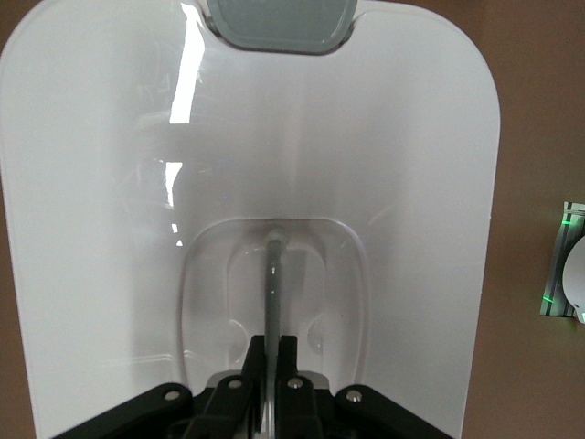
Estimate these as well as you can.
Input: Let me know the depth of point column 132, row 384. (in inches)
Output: Approximately 7.0 inches
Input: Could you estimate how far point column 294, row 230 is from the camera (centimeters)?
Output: Approximately 18.5 centimeters
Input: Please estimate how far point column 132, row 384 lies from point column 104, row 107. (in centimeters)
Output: Approximately 13.6 centimeters
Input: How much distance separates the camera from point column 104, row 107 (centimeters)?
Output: Approximately 15.8 centimeters
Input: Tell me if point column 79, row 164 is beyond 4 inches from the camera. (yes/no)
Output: Yes
